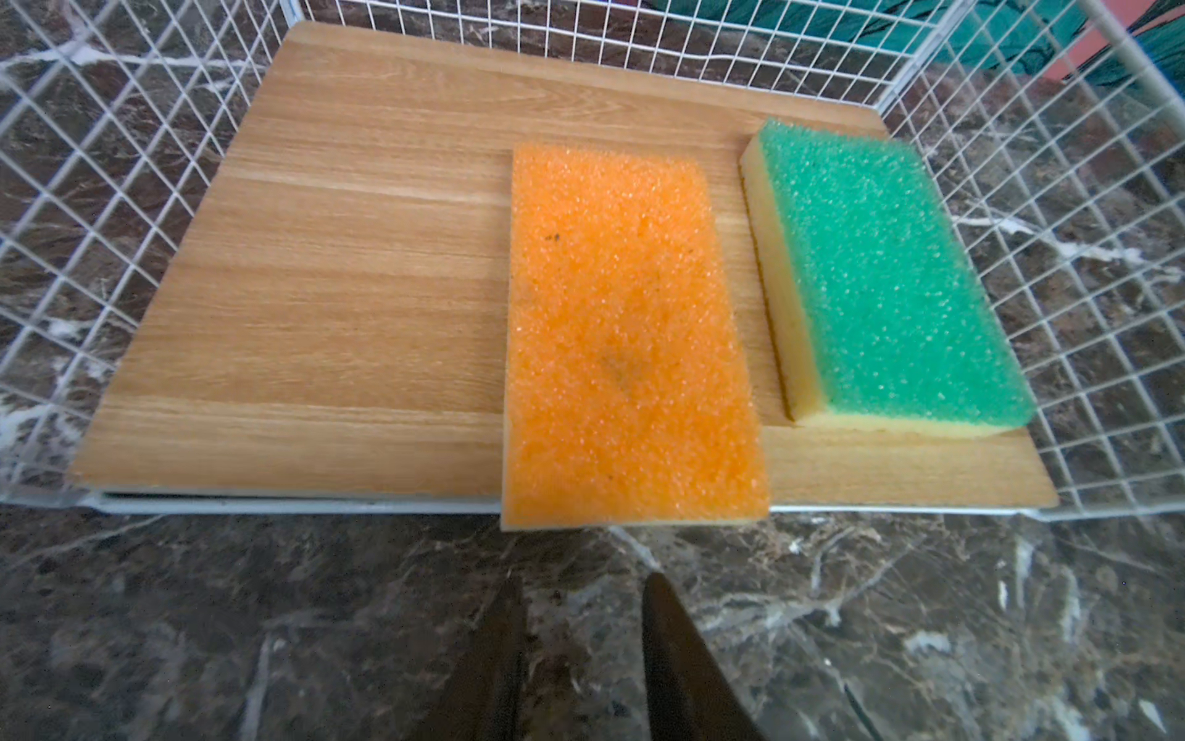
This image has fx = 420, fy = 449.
Which way should a wrist camera swing, right or left, to re-center its view from the green sponge at column 885, row 283 to the orange sponge at column 628, row 333? Answer: left
Which way would a fan aimed from the green sponge at column 885, row 283 at the orange sponge at column 628, row 333 push the air, right or left as seen by the camera? Answer: left
Would the bottom board at column 333, row 289 be on the right or left hand side of a person looking over the camera's shoulder? Answer: left
To set a sponge in the opposite half of the image from the part of the bottom board at column 333, row 289, should the robot put it in the right or left half? Answer: right
